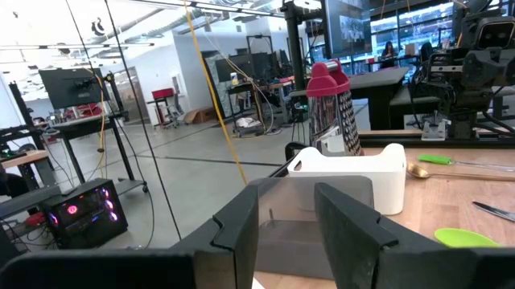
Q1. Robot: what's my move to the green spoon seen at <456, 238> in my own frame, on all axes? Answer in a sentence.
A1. You'd move 24.6 cm right, 17.1 cm down and 18.0 cm forward.

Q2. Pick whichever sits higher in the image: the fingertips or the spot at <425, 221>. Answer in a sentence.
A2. In the image, the fingertips appear higher than the spot at <425, 221>.

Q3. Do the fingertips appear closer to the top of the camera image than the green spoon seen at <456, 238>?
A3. Yes.

